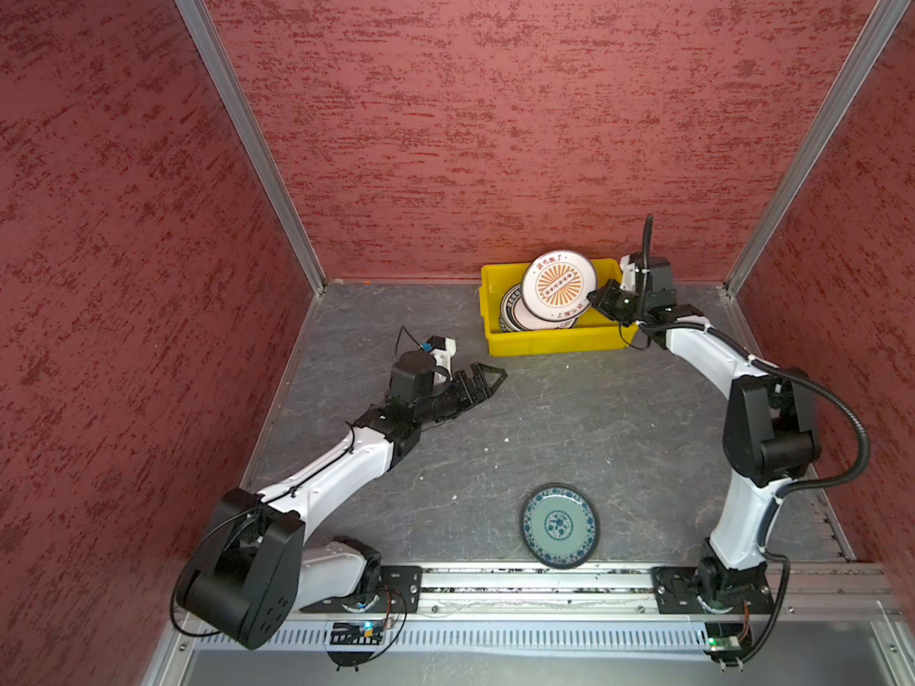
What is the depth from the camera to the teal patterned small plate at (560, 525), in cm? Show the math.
Actual size ≈ 14.7 cm
Edge pixels: (521, 525), (599, 525)
Size in the image = 599 - 521 = 78 px
Focal length ≈ 430 px
Distance from the camera = focal length * actual size / size in the image = 430 * 14.7 / 78 = 81.0 cm
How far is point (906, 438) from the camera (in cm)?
73.4
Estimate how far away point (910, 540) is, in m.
0.72
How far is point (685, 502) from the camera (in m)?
0.86
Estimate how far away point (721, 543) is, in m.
0.65
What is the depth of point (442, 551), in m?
0.80
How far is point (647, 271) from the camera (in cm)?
75.4
